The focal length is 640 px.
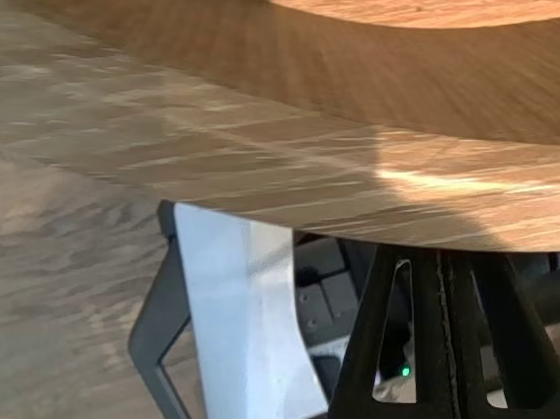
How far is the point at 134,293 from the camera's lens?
0.804 meters

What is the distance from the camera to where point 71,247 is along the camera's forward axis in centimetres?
77.7

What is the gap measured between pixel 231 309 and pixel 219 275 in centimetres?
2.9

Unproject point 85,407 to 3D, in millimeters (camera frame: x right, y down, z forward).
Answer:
(-250, 261, 879)

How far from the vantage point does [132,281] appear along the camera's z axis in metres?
0.798

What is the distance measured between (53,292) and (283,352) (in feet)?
1.271

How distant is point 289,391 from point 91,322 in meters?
0.370

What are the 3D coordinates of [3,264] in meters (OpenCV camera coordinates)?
(-0.309, 0.064, 0.784)

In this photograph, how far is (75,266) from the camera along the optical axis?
0.787 metres

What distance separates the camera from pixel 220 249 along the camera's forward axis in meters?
0.493

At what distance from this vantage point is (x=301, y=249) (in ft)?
1.741

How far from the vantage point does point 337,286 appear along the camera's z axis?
544 millimetres

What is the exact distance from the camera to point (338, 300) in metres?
0.549

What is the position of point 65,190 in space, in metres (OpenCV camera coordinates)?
(-0.229, -0.020, 0.747)

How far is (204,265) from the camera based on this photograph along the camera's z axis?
0.502m
